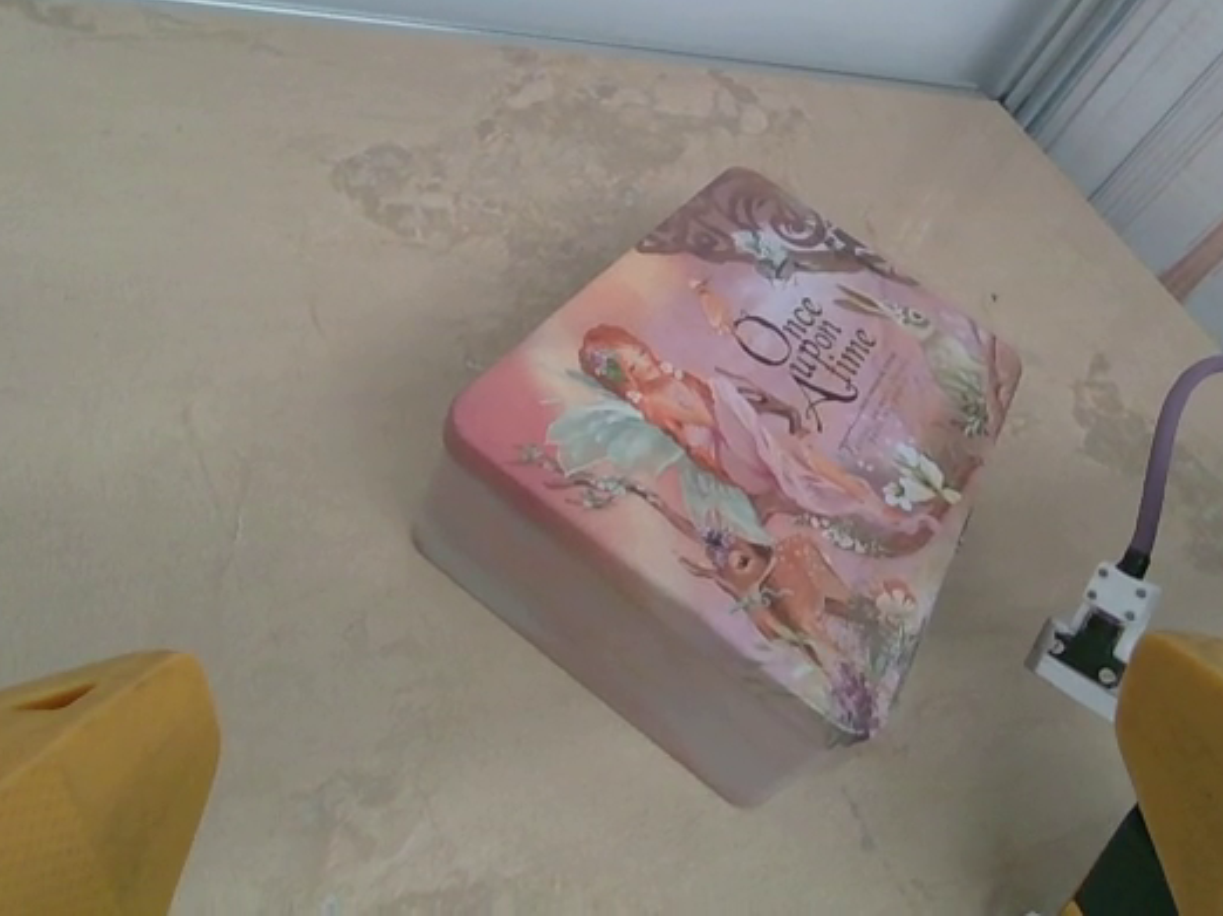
Edge to edge, the pink tin spans 17.6 centimetres.
From where the picture was taken, the pink tin is about 32.7 centimetres away.
